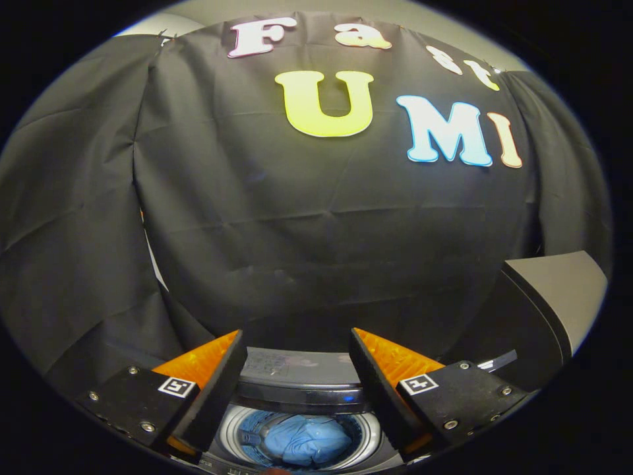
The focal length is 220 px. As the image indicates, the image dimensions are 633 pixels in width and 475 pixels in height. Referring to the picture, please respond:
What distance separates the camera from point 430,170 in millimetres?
634

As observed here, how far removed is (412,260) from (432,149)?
0.462 metres

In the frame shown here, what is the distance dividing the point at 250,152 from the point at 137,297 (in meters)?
0.616

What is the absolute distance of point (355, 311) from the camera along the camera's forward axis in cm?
77.7

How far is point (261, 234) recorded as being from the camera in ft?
2.170

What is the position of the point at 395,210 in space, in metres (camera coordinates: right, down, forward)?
(0.262, -0.103, 0.679)

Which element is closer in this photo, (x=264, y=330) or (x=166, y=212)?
(x=166, y=212)

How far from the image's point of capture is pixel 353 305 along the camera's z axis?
2.524ft

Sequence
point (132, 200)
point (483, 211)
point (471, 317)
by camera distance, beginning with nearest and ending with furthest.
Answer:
point (132, 200)
point (483, 211)
point (471, 317)

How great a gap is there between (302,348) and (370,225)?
64.1cm

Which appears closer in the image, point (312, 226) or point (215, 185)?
point (215, 185)

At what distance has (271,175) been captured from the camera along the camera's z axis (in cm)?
61.7

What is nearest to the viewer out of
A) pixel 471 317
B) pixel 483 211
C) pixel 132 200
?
pixel 132 200

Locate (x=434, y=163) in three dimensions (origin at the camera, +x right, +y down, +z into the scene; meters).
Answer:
(0.411, -0.295, 0.624)

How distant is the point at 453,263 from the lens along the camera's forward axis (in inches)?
28.56

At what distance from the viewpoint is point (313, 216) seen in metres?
0.673

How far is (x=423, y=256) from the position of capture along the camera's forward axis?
0.721 m

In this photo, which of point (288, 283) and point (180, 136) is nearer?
point (180, 136)

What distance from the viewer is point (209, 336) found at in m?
0.698

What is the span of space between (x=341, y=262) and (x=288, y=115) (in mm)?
581

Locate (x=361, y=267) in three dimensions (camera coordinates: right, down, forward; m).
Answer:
(0.155, 0.118, 0.732)

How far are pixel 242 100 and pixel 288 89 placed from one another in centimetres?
15.2

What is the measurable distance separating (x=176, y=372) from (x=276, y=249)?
620 millimetres
